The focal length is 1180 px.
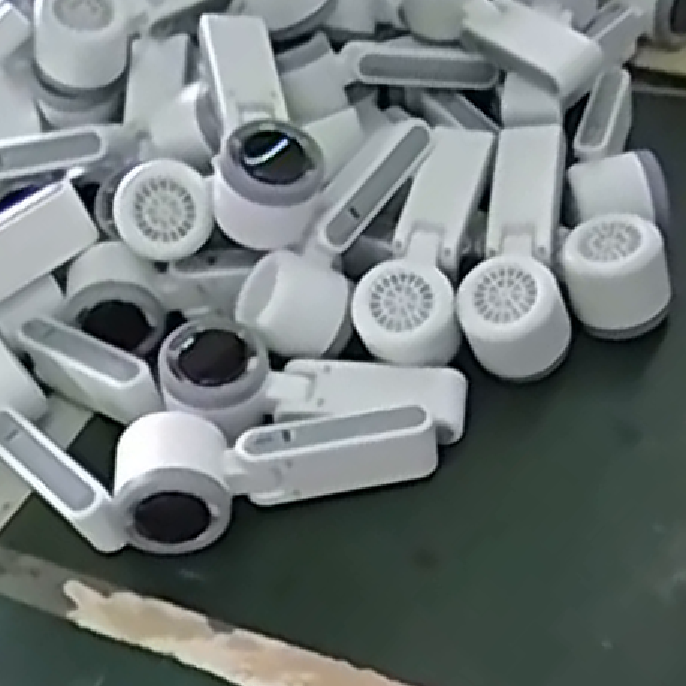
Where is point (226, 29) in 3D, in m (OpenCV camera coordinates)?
(-0.071, -0.192, 0.733)

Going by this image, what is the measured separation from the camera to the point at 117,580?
2.051 feet

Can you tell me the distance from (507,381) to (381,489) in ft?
0.331

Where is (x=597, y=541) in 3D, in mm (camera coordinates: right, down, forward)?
(131, 103, 600)

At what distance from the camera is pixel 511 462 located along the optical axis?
63.4 cm

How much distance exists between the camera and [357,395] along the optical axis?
65.2cm

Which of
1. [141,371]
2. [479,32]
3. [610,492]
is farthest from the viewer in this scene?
[479,32]

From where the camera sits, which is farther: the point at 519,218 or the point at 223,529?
the point at 519,218

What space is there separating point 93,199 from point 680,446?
0.413 m

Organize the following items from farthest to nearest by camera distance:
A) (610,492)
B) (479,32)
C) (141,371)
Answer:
1. (479,32)
2. (141,371)
3. (610,492)

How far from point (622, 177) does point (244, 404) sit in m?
0.266

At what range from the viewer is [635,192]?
69.9 centimetres

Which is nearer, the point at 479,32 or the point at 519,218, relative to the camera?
the point at 519,218

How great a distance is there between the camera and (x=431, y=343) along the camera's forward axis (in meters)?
0.656

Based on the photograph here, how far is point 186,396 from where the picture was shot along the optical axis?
2.113 ft

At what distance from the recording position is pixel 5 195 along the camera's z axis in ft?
2.615

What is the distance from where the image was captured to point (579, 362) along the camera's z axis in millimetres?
676

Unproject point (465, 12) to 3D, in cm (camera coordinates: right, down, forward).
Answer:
(8.3, -22.4, 80.0)

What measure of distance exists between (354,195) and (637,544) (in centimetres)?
25.9

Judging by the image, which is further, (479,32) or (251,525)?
(479,32)

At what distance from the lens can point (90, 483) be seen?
620mm

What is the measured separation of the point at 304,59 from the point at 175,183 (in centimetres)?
14.6

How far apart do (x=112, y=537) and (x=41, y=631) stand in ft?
0.190
